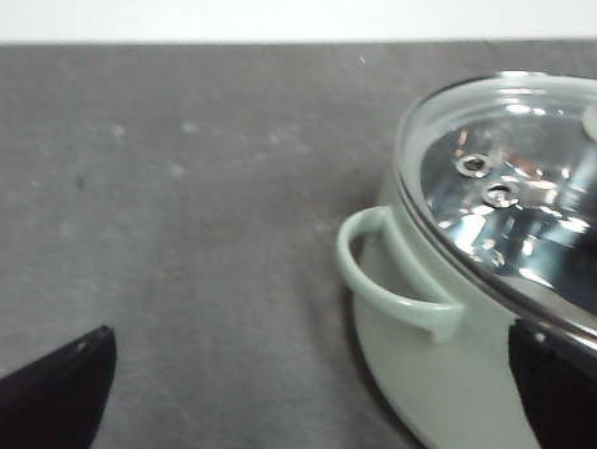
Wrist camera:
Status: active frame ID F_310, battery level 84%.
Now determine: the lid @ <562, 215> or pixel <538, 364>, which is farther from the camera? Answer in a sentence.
It's the lid @ <562, 215>.

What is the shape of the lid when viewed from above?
Round

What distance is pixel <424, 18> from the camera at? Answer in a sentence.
The camera is 30.1in from pixel <424, 18>.

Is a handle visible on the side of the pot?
Yes, a handle is visible on the side of the pot.

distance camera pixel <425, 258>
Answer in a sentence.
It's 10.4in away.

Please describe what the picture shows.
The picture shows a pale green pot with a clear lid resting on a dark grey surface, with the dark tips of a gripper at the lower edges.

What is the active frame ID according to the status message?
The active frame ID is F_310.

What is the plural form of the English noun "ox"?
Oxen

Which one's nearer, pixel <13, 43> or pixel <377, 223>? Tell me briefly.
Pixel <377, 223>.

